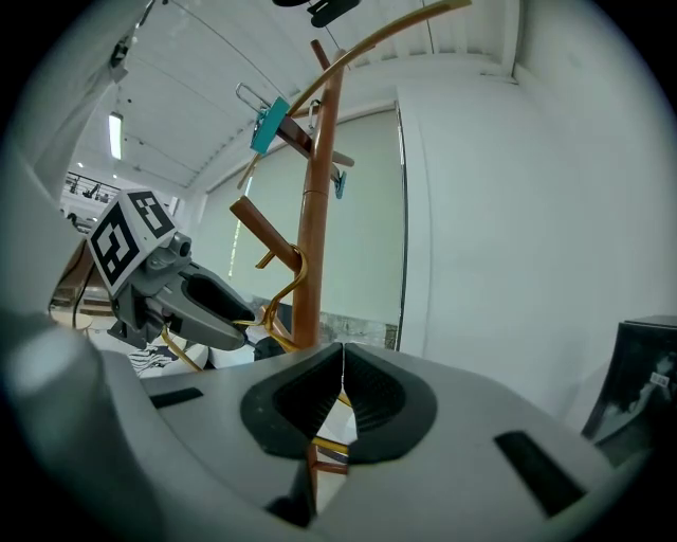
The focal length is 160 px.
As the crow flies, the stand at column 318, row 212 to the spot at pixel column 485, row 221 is 72.4 cm.
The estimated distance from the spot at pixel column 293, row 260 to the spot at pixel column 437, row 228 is 65.9 cm.
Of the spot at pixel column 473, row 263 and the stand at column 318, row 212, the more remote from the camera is the spot at pixel column 473, row 263.
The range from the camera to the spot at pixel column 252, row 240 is 148.0 cm.
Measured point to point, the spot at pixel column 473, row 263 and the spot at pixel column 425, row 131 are 75.4 cm apart.
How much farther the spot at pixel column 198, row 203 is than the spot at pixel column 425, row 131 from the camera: 179.1 cm.
